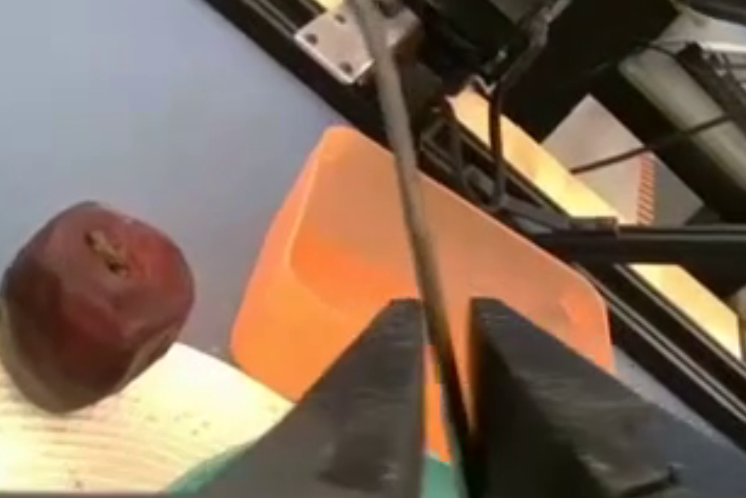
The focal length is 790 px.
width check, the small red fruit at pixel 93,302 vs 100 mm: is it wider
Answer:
no
